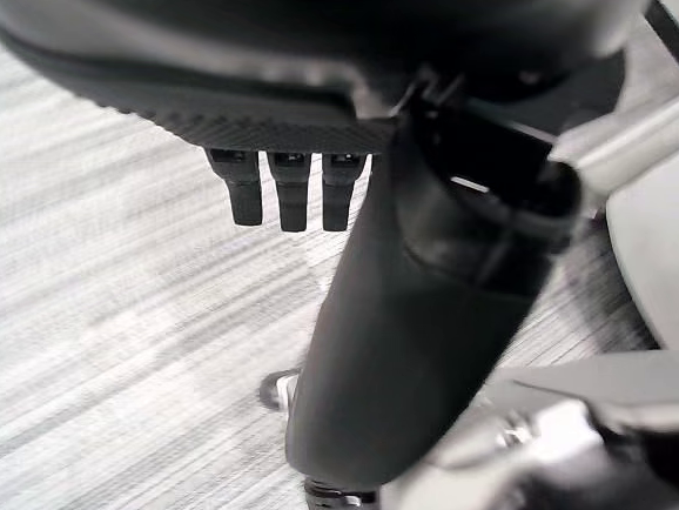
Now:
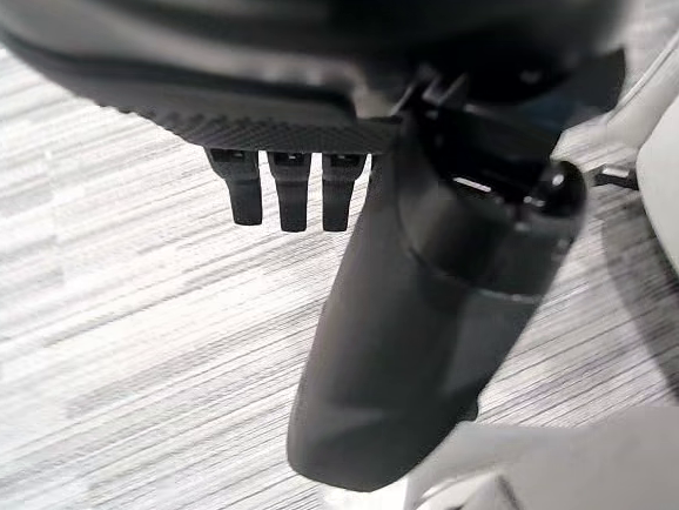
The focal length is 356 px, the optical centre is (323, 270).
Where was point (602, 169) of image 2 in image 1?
hidden
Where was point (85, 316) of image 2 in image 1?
[36, 414]
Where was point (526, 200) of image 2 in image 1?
on the gripper
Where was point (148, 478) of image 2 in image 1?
out of view
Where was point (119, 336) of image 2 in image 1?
[87, 432]
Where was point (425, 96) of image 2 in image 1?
on the gripper
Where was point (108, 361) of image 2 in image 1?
[80, 464]
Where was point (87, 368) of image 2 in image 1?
[55, 476]
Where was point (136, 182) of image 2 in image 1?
[66, 231]
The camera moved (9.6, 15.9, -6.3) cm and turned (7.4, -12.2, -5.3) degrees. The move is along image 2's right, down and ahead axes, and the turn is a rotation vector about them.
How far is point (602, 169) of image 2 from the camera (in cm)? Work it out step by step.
Match in image 1: hidden, so can't triangulate
Estimated depth ≈ 62.8 cm
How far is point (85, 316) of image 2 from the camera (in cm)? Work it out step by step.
Match in image 1: (36, 414)
Lens distortion: small
With the camera's turn undone = (36, 414) rotated by (-7.4, 12.2, 5.3) degrees = (121, 424)
Disparity in y = 424 − 316 = 108 px
Pixels from centre = 424 − 270 = 154 px
Depth = (focal length × move down − pixels from centre × move ahead) ÷ disparity = (356 × 15.9 − 154 × (-6.3)) ÷ 108 = (5660.4 − (-970.2)) ÷ 108 = 6630.6 ÷ 108 = 61.4 cm
